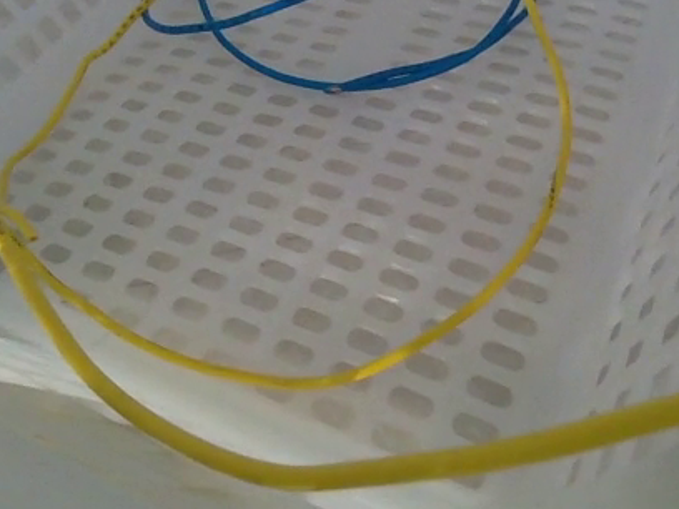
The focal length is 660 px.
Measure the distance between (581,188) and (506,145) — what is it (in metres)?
0.026

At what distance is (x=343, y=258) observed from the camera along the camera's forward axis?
0.177 m

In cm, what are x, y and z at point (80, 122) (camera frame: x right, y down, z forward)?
(-8.6, -4.5, 22.2)

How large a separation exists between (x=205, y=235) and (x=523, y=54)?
117mm

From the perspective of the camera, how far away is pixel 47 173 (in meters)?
0.211

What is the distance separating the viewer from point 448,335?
161 millimetres

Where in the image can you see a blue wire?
(393,79)

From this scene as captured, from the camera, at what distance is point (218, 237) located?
7.37 inches

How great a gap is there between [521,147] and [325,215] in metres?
0.061

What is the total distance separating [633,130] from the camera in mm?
185

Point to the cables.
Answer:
[365,473]

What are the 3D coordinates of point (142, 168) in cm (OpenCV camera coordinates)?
(-6.1, -2.7, 20.6)

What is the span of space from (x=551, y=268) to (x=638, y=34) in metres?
0.096

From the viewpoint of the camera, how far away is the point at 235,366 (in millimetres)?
165

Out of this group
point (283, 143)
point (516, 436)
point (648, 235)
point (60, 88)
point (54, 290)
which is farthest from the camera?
point (60, 88)

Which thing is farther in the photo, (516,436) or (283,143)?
(283,143)

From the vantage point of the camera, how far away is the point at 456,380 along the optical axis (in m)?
0.156

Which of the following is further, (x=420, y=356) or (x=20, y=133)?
(x=20, y=133)

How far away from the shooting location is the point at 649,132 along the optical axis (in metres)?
0.184
